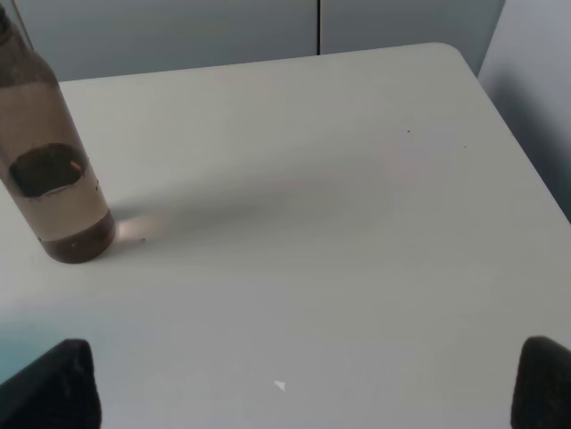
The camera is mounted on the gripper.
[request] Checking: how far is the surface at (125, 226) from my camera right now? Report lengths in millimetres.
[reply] Approx. 466 millimetres.
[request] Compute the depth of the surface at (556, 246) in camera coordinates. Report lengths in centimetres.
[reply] Approx. 45.1 centimetres.
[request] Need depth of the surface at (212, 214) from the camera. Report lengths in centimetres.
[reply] Approx. 47.5 centimetres.
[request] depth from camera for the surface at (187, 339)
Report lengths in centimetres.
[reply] Approx. 39.7 centimetres.
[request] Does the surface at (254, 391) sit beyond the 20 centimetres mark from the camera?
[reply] Yes.
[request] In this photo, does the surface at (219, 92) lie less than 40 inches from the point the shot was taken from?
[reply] Yes.
